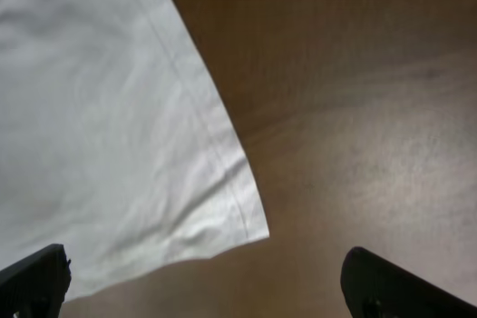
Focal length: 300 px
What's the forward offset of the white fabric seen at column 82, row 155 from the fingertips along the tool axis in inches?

Around 5.9 inches forward.

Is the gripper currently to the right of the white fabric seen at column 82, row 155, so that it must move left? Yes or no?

Yes

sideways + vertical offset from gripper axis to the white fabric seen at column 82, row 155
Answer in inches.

Move the gripper 4.1 inches left and 1.3 inches down.

